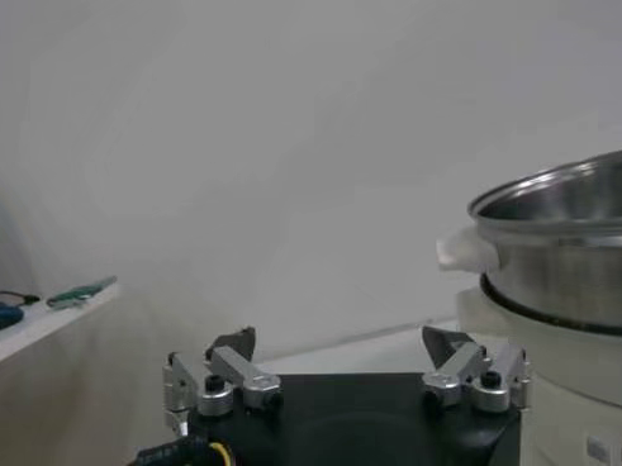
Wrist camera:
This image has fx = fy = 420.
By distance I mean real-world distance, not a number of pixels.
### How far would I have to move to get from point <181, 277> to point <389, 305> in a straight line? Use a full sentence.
The real-world distance between point <181, 277> and point <389, 305> is approximately 35.7 cm.

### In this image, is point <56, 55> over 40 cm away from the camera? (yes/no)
yes

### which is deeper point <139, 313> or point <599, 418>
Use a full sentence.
Of the two, point <139, 313> and point <599, 418>, the farther is point <139, 313>.

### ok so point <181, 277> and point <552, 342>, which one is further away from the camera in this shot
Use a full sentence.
Of point <181, 277> and point <552, 342>, the more distant from the viewpoint is point <181, 277>.

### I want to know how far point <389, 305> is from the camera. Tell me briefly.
The scene depth at point <389, 305> is 68.4 cm.

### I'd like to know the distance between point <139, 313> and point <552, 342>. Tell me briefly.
Point <139, 313> and point <552, 342> are 66.3 cm apart.

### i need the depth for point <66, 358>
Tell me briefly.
The range from the camera to point <66, 358> is 77.9 cm.

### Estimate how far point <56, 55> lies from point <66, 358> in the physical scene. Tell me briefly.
Between point <66, 358> and point <56, 55>, the distance is 53.6 cm.

